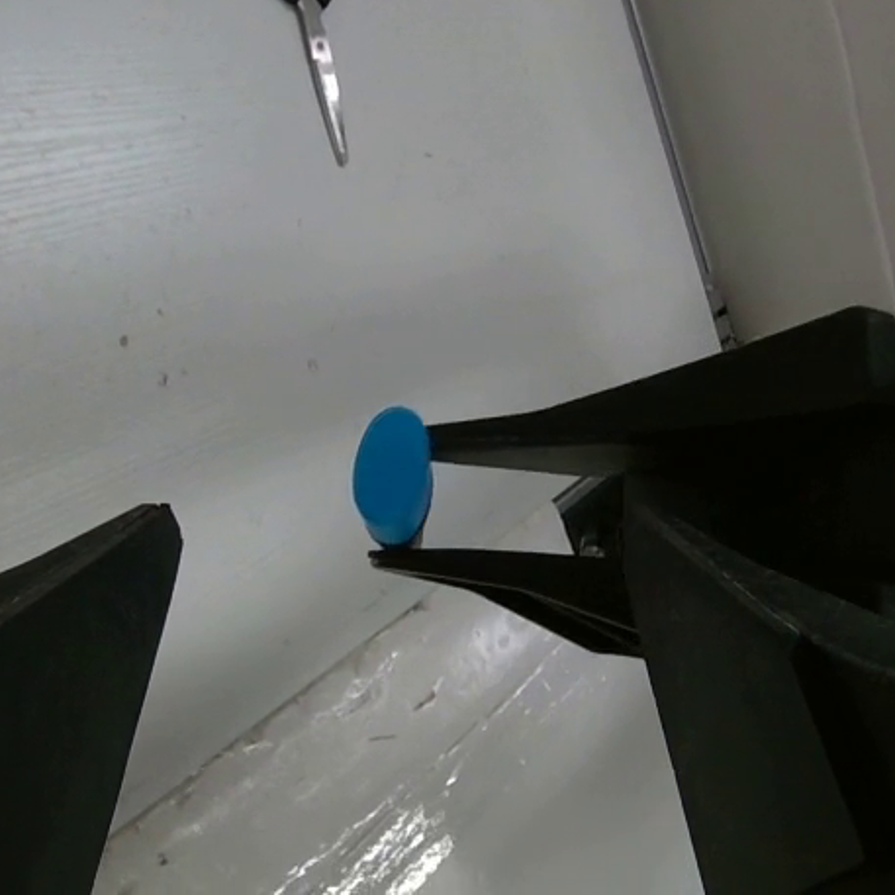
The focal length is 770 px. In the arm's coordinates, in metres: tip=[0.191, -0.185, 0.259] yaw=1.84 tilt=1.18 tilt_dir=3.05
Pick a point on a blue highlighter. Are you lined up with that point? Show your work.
Blue highlighter: at (394, 453)
Going straight down, the gripper lands at: (47, 542)
Offset right in the picture ~ 0.019 m
Offset up in the picture ~ 0.017 m
Picture right, in the arm's axes = (cos(yaw), sin(yaw)) = (cos(1.84), sin(1.84)) = (-0.266, 0.964)
Picture up, in the arm's axes = (-sin(yaw), cos(yaw)) = (-0.964, -0.266)
Move = offset right * picture right + offset up * picture up = 0.019 * (-0.266, 0.964) + 0.017 * (-0.964, -0.266) = (-0.021, 0.014) m
Goal = tip + move = (0.191, -0.185) + (-0.021, 0.014) = (0.170, -0.171) m
Length of the move = sqrt((-0.021)**2 + 0.014**2) = 0.025 m
Lined up (within 0.02 m)? 0.025 >= 0.02, so no
